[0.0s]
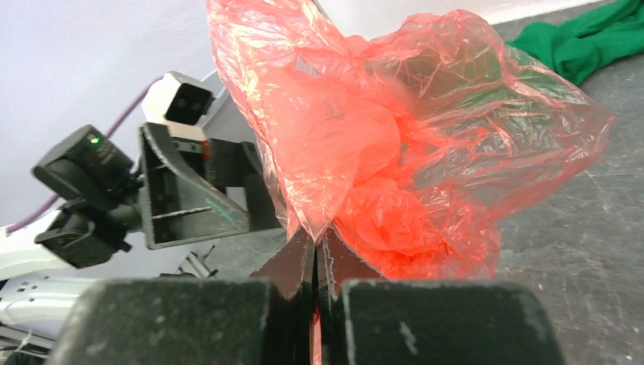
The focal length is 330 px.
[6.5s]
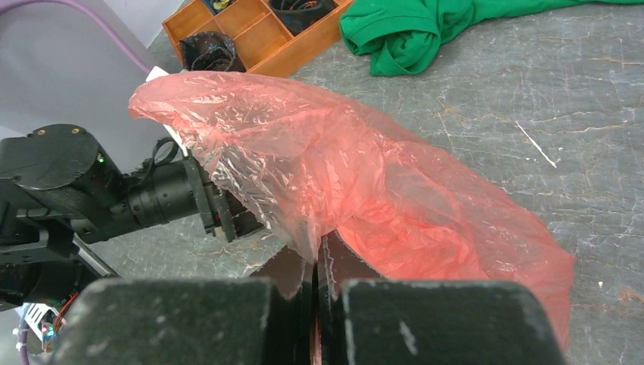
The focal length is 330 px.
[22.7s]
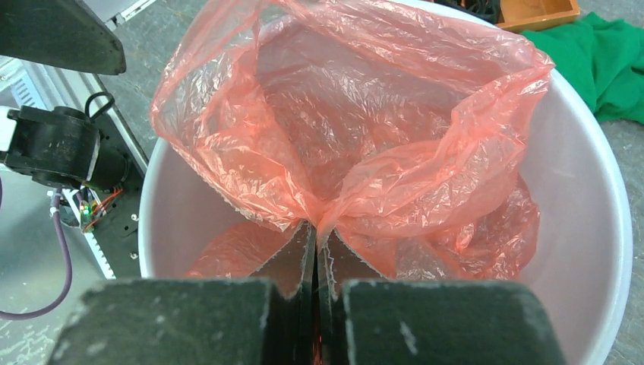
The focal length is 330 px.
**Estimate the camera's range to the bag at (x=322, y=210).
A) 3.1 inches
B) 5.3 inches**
B

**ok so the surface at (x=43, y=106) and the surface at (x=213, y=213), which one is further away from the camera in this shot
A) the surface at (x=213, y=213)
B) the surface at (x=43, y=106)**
B

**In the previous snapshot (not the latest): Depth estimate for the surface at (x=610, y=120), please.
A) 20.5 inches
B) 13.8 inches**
B

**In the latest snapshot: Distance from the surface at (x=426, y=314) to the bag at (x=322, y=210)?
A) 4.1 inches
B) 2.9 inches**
A

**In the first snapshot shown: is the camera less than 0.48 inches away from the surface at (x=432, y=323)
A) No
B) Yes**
A

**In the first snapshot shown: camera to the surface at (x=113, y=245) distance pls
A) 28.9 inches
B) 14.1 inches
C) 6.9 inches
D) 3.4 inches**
B

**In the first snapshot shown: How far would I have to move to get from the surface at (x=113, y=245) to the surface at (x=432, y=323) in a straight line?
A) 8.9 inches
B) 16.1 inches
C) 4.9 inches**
B

